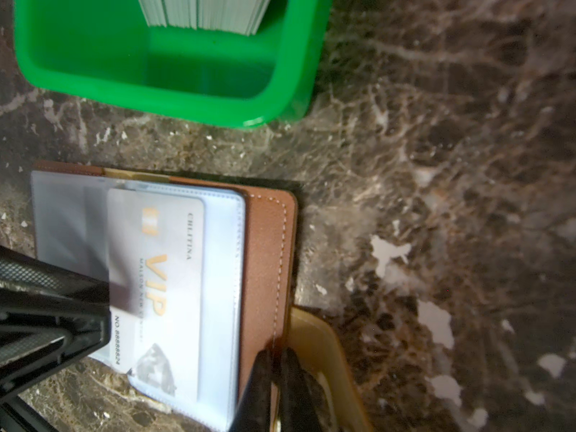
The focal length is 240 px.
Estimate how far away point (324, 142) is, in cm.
8.3
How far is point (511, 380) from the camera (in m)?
0.07
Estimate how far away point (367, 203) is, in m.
0.08
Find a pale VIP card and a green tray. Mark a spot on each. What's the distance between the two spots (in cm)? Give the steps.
Pale VIP card: pixel (155, 222), depth ≈ 10.3 cm
Green tray: pixel (220, 78), depth ≈ 9.4 cm
Difference in the image plane ≈ 6.0 cm
Depth difference = 10.3 - 9.4 = 0.9 cm
Straight-line distance = sqrt(difference in the image plane^2 + depth difference^2) = sqrt(6.0^2 + 0.9^2) = 6.1 cm
